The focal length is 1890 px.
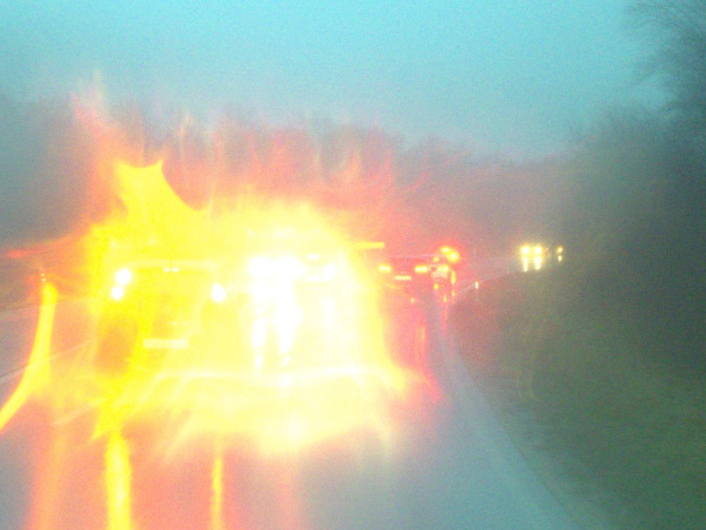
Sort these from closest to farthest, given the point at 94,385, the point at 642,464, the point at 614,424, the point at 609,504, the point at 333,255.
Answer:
the point at 609,504 < the point at 642,464 < the point at 614,424 < the point at 94,385 < the point at 333,255

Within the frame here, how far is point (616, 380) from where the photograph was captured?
881 inches

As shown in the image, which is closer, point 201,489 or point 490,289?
point 201,489

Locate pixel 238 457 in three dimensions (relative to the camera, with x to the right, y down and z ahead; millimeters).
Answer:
(-1263, 2117, 20904)

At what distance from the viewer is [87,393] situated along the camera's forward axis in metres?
20.9

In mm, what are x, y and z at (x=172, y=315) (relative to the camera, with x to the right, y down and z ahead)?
(-2000, 548, 20888)

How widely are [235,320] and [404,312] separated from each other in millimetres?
36306

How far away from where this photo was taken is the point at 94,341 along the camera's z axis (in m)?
20.7

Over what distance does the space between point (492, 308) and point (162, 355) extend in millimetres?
35470

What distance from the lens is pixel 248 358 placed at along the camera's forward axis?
69.2ft

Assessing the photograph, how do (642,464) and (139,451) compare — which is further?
(139,451)

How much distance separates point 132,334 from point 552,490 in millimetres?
8583

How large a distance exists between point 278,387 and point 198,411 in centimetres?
92

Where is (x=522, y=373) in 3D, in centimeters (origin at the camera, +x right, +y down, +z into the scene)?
(223, 141, 2502)

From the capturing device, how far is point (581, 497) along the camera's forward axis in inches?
501

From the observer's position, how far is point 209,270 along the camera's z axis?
2119 cm

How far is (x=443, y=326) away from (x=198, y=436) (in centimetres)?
3663

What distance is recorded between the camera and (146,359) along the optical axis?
68.7ft

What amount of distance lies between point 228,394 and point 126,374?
1151 millimetres

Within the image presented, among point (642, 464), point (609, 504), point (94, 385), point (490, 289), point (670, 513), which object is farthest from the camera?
point (490, 289)

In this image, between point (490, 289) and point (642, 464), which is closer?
point (642, 464)

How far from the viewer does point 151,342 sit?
68.6 ft

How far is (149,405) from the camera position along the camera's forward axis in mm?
20863
